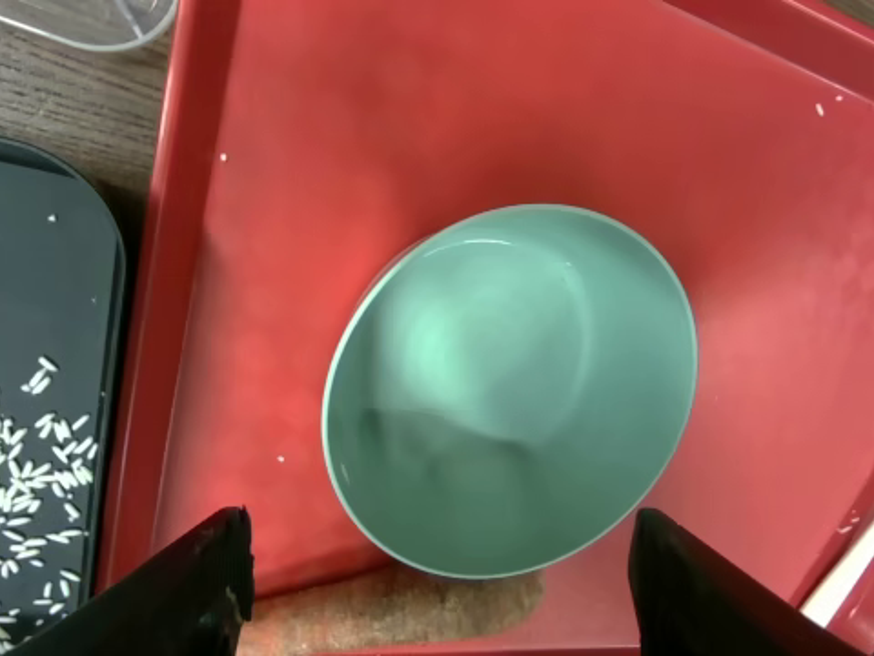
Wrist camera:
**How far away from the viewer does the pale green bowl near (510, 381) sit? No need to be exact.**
22 cm

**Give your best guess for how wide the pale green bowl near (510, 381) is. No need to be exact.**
11 cm

